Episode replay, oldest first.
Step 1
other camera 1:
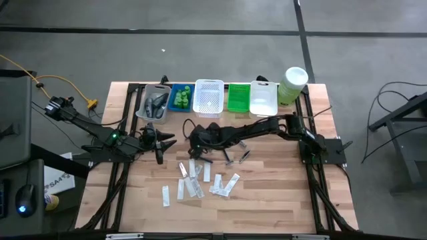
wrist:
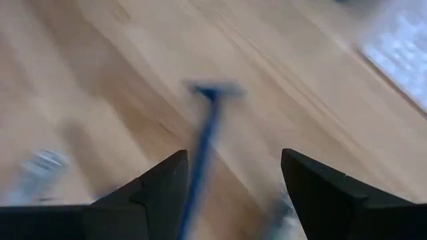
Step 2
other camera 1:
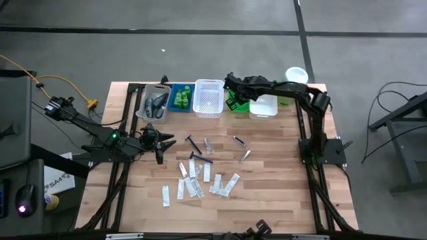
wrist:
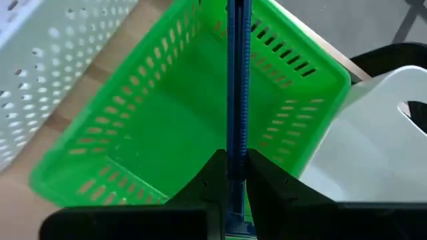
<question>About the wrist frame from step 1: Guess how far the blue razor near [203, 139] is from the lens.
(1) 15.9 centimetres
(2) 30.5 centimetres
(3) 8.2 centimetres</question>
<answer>1</answer>
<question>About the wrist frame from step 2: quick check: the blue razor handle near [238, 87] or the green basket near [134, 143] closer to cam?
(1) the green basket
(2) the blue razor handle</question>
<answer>2</answer>
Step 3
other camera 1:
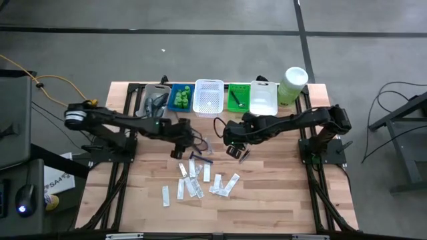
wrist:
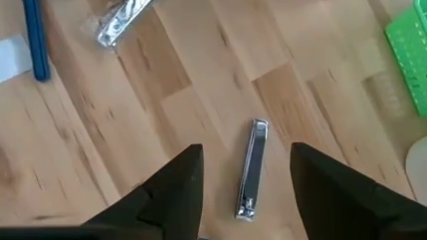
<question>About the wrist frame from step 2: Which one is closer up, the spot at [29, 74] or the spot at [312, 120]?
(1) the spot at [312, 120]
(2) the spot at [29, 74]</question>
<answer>2</answer>
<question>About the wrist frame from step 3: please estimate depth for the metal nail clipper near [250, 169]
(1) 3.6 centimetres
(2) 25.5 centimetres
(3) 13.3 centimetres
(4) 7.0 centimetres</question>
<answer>2</answer>
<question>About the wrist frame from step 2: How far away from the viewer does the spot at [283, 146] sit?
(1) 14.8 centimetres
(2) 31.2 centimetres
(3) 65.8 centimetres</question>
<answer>1</answer>
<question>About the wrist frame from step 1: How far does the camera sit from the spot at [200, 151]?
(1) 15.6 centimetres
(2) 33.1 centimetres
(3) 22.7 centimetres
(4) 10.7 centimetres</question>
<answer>1</answer>
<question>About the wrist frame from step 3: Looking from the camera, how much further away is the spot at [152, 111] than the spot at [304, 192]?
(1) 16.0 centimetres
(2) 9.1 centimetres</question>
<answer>1</answer>
